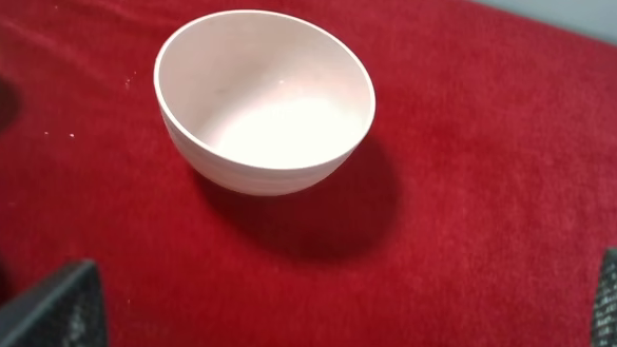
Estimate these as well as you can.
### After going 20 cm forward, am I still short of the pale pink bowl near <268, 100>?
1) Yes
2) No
1

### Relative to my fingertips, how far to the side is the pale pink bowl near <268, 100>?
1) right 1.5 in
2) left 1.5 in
2

